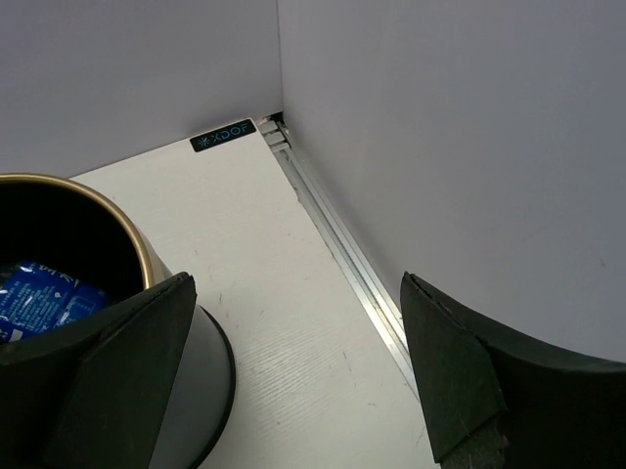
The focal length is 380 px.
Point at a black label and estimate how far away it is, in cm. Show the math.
Location: (231, 132)
Edges: (192, 145), (253, 125)
Apparent size = √((253 - 192)² + (145 - 125)²) = 64 px
Physical size ≈ 10.9 cm
Distance from the camera = focal length × physical size / apparent size = 380 × 10.9 / 64 = 64.7 cm
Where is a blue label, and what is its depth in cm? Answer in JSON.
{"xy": [42, 298], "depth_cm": 29.0}
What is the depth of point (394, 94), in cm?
36.2
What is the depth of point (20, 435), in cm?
6.3
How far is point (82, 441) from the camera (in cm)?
7.7
